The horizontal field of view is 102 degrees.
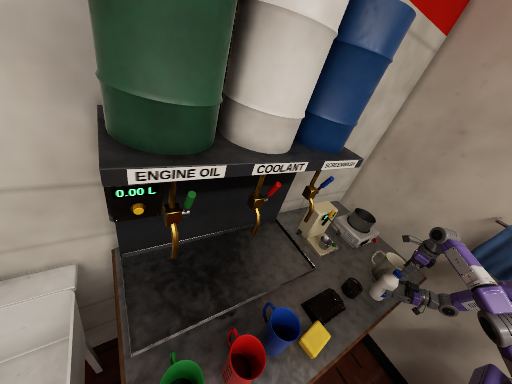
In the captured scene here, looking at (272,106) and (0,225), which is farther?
(0,225)

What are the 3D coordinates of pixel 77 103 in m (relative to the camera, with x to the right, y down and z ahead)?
(-0.471, -0.234, 0.545)

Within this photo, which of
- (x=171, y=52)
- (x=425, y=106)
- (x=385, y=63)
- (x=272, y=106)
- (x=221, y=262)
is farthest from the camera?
(x=425, y=106)

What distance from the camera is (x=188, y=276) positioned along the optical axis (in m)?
0.882

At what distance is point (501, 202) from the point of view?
104.4 centimetres

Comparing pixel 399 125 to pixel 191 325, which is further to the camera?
pixel 399 125

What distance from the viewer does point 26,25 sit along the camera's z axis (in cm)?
43.0

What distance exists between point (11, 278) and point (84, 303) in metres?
0.361

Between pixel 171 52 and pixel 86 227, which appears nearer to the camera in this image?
pixel 171 52

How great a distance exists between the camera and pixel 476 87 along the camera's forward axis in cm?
107.2

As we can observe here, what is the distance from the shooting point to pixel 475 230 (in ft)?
3.713

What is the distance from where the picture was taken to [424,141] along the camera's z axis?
127.4cm

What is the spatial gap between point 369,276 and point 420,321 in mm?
656

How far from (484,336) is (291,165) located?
5.113 feet

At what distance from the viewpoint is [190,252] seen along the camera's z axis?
0.977 metres

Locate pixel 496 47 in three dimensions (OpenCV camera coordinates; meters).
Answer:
(1.170, -0.703, 1.004)

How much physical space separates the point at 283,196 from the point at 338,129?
571mm

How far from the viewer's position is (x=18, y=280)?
745 mm

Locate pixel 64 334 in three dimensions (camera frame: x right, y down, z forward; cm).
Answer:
(-81.4, 60.6, 87.8)

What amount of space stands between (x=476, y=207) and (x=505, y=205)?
0.102 metres

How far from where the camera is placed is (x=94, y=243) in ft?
2.735

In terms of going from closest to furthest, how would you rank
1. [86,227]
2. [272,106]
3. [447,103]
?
[272,106]
[86,227]
[447,103]

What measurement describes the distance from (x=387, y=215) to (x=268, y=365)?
4.190ft
